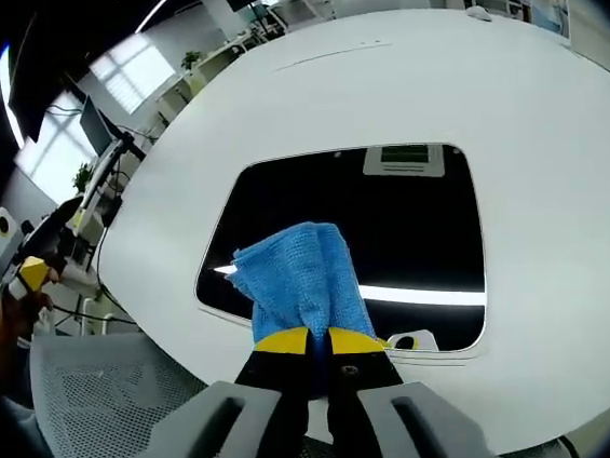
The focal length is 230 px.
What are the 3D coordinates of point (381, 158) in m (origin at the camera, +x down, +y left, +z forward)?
(-0.061, -0.067, 0.183)

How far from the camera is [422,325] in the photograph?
0.112 metres

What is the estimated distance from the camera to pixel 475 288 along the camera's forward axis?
107 mm

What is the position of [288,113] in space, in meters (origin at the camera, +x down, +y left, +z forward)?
(-0.162, 0.023, 0.292)

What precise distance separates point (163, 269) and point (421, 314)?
27.4 centimetres

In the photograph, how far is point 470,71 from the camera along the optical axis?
20.4 cm

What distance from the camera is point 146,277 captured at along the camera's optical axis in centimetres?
25.0

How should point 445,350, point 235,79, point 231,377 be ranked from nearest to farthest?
point 445,350
point 231,377
point 235,79

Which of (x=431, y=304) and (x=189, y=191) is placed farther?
(x=189, y=191)

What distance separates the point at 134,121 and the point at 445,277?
532.0 cm

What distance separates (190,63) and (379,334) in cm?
479.0

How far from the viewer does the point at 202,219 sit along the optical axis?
9.80 inches

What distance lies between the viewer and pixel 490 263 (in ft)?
0.366

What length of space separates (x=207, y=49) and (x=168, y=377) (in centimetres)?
625.7

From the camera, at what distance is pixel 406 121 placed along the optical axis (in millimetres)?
199

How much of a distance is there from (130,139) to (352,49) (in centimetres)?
90.3

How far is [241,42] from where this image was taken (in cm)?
263.2

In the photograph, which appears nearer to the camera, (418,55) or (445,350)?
(445,350)

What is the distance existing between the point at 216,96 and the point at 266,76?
0.193 metres

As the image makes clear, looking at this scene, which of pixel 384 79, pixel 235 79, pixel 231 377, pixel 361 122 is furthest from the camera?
pixel 235 79

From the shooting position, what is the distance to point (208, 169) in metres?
0.305

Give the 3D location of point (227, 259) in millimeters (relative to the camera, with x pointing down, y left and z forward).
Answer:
(28, 71, 197)
